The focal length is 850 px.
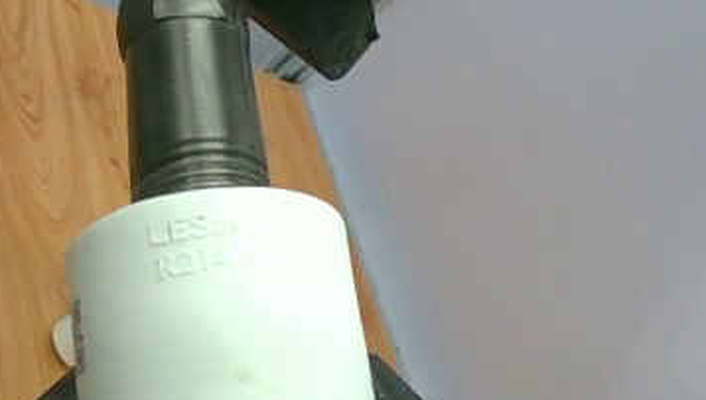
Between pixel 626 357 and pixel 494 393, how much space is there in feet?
0.369

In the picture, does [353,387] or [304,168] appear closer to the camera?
[353,387]

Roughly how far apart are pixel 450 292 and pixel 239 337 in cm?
68.1

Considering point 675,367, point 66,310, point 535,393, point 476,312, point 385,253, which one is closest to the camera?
point 66,310

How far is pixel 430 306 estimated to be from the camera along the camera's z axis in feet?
2.546

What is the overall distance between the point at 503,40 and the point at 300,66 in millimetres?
236

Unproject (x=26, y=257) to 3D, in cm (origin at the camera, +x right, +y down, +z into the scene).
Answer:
(-20.4, 3.5, 50.6)

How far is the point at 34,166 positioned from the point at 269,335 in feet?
1.650

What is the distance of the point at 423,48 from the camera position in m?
0.851

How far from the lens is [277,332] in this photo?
97 mm

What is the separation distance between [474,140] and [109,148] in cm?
33.3

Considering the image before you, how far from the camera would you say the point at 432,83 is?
83.5 cm

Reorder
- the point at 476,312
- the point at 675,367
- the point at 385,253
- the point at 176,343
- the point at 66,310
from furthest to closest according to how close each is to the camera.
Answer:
the point at 385,253 > the point at 476,312 > the point at 675,367 > the point at 66,310 > the point at 176,343

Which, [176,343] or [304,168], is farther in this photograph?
[304,168]

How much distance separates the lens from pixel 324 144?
0.869 metres

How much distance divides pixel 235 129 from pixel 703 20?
0.648 metres

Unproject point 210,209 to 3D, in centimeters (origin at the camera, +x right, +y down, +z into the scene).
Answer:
(-1.7, 0.1, 10.0)

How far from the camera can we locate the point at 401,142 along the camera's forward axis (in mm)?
840

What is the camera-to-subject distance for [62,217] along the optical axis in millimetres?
547

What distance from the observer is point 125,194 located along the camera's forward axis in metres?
0.607

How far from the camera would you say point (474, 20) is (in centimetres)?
82.1

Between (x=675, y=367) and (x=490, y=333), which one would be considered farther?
(x=490, y=333)

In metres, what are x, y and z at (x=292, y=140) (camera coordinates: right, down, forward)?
(-0.061, -0.057, 0.837)
